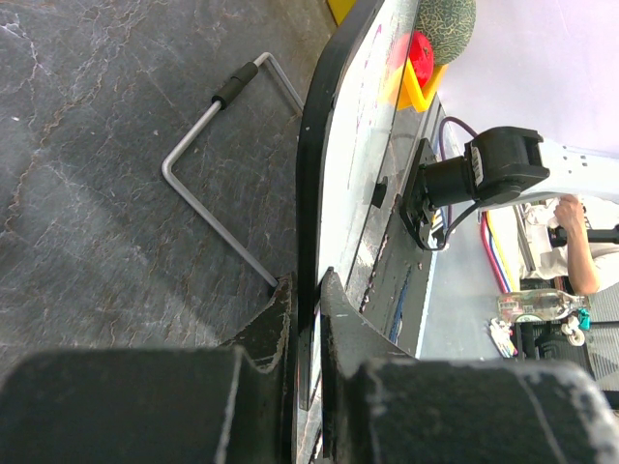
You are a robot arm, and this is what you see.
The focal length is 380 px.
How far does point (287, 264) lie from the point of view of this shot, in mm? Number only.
273
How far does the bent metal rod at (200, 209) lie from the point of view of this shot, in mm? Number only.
216
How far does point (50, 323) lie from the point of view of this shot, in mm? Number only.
146
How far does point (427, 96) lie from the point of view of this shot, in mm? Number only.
451
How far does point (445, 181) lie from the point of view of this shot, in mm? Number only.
504
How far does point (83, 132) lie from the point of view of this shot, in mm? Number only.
170
